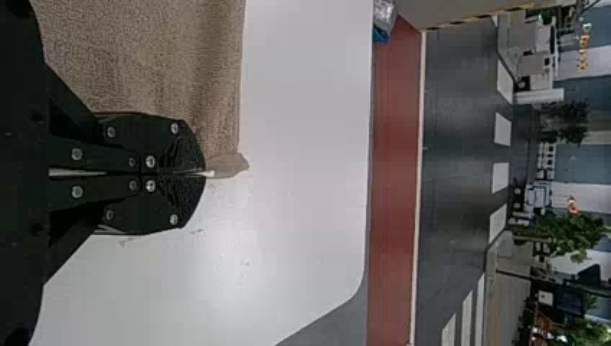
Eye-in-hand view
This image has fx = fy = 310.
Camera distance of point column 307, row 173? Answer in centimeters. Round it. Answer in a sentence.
In this image, the depth of point column 307, row 173 is roughly 35 cm.
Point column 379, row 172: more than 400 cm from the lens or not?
No
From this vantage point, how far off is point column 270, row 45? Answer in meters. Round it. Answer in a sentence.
From the viewpoint of this photo, point column 270, row 45 is 0.30 m away.
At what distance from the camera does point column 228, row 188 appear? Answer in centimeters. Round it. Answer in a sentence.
The camera sees point column 228, row 188 at a depth of 27 cm.
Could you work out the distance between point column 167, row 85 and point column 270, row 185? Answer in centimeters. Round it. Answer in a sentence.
Point column 167, row 85 and point column 270, row 185 are 13 cm apart.
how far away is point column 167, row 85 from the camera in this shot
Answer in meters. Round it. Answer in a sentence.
The range from the camera to point column 167, row 85 is 0.22 m.
